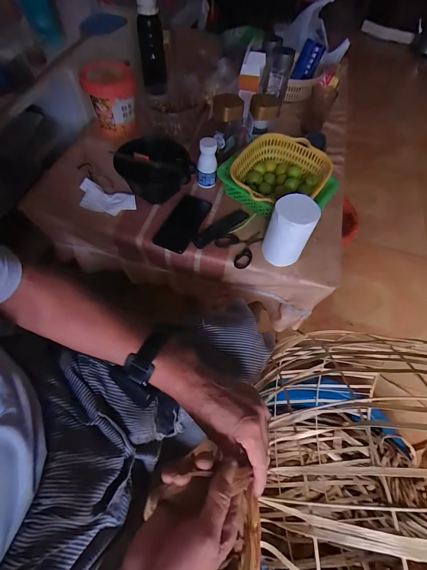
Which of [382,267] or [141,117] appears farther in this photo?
[382,267]

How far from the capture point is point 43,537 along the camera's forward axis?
30.3 cm

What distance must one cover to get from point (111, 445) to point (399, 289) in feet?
3.83

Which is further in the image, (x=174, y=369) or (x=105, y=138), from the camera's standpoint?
(x=105, y=138)

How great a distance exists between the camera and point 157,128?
750 mm

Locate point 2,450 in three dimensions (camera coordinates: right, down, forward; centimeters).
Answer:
(-20.7, 16.3, 27.3)

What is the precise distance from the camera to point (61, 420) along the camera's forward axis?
36.6 cm

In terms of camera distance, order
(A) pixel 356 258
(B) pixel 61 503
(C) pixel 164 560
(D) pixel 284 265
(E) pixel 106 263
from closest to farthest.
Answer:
(C) pixel 164 560 → (B) pixel 61 503 → (D) pixel 284 265 → (E) pixel 106 263 → (A) pixel 356 258

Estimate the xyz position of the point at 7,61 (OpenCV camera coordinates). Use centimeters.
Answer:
(-55.9, -60.7, 75.7)

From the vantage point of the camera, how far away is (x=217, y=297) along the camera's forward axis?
0.77 m

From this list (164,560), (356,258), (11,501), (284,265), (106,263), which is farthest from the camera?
(356,258)

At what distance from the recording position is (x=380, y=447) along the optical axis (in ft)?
2.33

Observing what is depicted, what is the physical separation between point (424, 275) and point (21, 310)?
135.3 centimetres

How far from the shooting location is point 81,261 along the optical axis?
2.443 feet

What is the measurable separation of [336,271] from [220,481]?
0.45 meters

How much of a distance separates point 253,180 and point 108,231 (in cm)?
35.4

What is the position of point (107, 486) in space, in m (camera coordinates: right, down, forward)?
(-0.139, 0.263, 0.363)

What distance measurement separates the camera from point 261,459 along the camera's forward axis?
0.32 m

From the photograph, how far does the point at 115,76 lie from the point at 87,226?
0.48m

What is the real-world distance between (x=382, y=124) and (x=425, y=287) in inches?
31.73

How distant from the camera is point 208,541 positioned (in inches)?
9.55

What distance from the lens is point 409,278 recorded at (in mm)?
1135

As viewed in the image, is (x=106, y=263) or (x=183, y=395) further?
(x=106, y=263)
